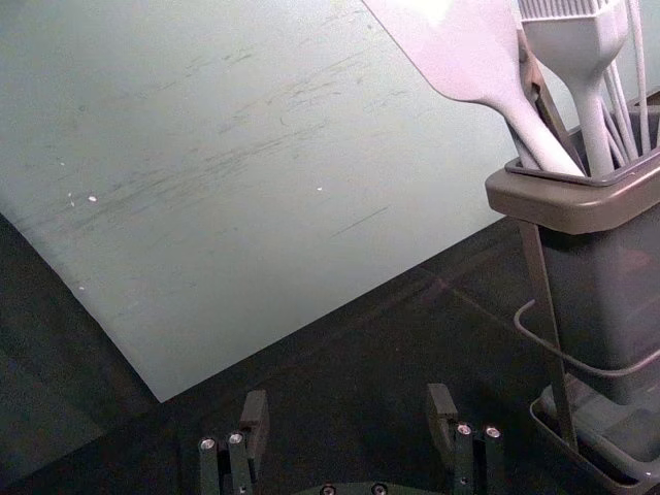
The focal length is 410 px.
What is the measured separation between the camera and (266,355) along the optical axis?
1.723 ft

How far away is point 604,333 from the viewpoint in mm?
249

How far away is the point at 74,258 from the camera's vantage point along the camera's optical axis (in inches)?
23.67

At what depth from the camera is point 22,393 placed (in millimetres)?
525

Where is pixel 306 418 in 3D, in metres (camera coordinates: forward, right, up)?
(0.426, -0.026, -0.186)

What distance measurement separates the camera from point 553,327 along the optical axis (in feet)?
0.924

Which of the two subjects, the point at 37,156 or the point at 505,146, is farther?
the point at 505,146

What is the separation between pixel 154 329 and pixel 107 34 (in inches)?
17.38

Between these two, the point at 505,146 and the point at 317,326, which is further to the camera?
the point at 505,146

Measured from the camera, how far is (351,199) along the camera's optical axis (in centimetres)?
72.0

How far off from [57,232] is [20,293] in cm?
10.0

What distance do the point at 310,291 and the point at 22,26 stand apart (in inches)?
21.95

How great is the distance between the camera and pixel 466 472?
129 mm

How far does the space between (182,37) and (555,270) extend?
1.858 feet

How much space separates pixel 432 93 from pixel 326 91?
198 mm

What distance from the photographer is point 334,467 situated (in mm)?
372

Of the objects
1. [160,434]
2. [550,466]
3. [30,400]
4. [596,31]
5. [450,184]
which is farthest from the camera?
[450,184]

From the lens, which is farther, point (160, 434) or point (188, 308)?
point (188, 308)

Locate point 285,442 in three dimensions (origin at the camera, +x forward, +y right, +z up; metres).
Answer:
(0.409, -0.047, -0.204)

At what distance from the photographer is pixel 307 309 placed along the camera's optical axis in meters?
0.748

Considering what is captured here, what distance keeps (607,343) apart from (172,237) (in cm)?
57.7

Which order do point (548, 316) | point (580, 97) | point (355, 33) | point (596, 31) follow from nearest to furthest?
point (596, 31) < point (580, 97) < point (548, 316) < point (355, 33)

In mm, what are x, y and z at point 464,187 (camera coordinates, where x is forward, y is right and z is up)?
(790, 258, 105)
